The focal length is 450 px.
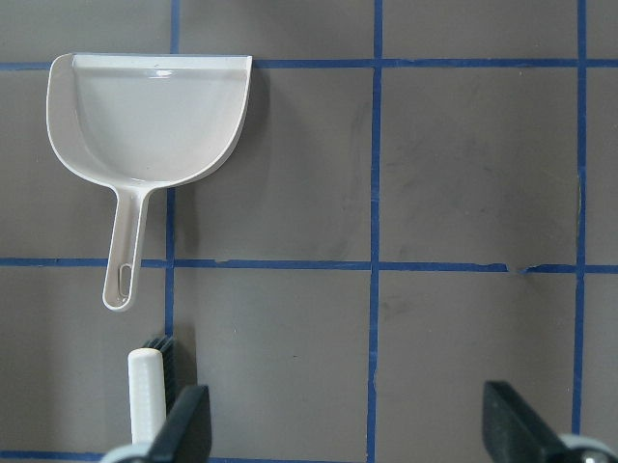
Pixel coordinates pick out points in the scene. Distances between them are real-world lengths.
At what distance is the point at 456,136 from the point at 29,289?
543 mm

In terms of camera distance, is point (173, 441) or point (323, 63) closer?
point (173, 441)

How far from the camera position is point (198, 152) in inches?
20.93

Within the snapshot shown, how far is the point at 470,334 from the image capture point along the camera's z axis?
1.711 ft

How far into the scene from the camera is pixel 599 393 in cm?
51.6

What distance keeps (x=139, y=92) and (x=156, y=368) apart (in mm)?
322

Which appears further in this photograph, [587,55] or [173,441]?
[587,55]

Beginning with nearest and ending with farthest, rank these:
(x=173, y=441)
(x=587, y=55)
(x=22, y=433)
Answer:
(x=173, y=441) < (x=587, y=55) < (x=22, y=433)

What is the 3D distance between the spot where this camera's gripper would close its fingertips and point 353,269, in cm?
36.8

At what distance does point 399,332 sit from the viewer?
1.722ft

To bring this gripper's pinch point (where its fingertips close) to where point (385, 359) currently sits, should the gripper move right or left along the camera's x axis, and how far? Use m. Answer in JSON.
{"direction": "right", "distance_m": 0.073}

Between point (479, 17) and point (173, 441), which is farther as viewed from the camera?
point (479, 17)

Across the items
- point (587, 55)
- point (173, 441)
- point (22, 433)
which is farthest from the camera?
point (22, 433)

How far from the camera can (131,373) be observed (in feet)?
1.579

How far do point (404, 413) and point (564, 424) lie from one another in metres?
0.187

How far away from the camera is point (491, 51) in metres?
0.517

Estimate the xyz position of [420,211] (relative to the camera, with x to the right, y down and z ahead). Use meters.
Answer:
(0.124, -0.020, 0.522)

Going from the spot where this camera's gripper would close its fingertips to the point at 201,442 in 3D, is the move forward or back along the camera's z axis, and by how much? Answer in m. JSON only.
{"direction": "back", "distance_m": 0.026}

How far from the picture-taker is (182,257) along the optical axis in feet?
1.753

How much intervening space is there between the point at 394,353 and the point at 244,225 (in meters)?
0.233

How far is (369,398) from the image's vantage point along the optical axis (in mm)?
527

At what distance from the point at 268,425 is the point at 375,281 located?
215 mm

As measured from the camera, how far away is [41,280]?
1.770ft

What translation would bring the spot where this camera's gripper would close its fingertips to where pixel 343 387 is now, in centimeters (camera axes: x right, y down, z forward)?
(2.3, 12.8, 36.9)

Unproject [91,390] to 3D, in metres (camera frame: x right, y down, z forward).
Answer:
(-0.272, 0.197, 0.541)

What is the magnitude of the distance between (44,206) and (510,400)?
567 mm

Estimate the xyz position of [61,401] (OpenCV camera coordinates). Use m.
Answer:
(-0.310, 0.212, 0.543)
